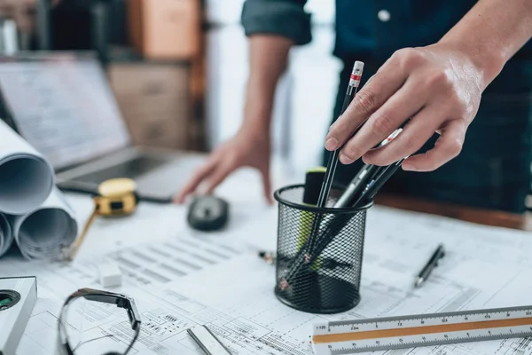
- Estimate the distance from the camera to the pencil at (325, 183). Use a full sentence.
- The distance from the camera to the pencil at (325, 183) is 0.64 m.
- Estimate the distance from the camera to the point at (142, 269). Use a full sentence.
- The distance from the camera to the point at (142, 269) is 0.72 m.
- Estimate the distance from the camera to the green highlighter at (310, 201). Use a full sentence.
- The distance from the camera to the green highlighter at (310, 201) is 0.67 m.
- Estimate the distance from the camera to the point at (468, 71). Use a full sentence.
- The distance from the camera to the point at (468, 71) is 0.62 m.
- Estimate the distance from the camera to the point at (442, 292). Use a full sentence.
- The distance from the camera to the point at (442, 292) is 0.69 m.
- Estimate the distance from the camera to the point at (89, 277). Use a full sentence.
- The distance from the camera to the point at (89, 277) is 0.70 m.
